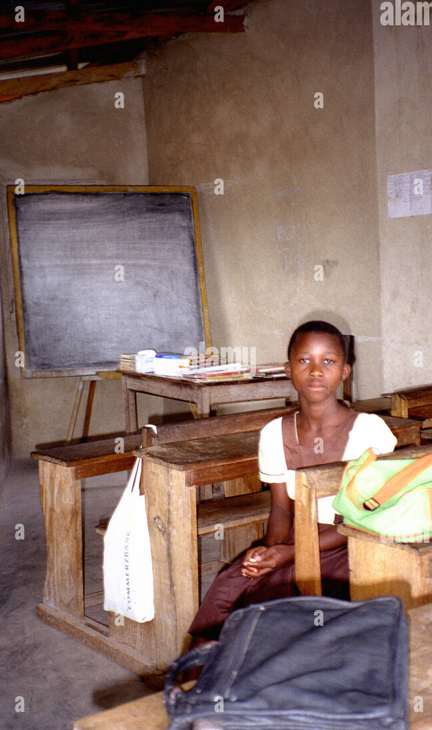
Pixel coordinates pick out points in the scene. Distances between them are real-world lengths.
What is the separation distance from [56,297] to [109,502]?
161 centimetres

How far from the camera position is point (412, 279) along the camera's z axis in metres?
4.20

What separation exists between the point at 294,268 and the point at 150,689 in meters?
3.16

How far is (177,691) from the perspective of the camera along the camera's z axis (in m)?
1.19

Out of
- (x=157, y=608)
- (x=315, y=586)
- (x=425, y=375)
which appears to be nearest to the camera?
(x=315, y=586)

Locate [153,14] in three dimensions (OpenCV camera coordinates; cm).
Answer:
(-42, -235, 531)

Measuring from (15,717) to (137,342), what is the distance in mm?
3554

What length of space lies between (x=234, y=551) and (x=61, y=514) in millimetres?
824

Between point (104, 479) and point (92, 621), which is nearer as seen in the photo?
point (92, 621)

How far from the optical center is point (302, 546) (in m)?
2.10

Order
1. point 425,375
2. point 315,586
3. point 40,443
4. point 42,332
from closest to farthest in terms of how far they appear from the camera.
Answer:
point 315,586 < point 425,375 < point 42,332 < point 40,443

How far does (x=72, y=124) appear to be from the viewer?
21.8 ft

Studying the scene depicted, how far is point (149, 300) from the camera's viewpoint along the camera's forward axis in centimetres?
591

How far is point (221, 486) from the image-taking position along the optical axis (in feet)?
17.8

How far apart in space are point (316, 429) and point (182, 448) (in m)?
0.49

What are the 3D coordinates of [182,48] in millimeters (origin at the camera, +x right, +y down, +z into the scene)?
(-263, -2482, 6209)

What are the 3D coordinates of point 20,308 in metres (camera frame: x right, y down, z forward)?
(-1.40, -0.41, 5.61)

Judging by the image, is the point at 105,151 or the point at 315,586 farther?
the point at 105,151

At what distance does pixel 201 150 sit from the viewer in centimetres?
610

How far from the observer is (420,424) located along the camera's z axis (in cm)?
277

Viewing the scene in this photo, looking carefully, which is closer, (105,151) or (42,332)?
(42,332)

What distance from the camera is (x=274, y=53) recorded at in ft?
17.0

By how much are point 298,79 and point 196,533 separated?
11.2 feet
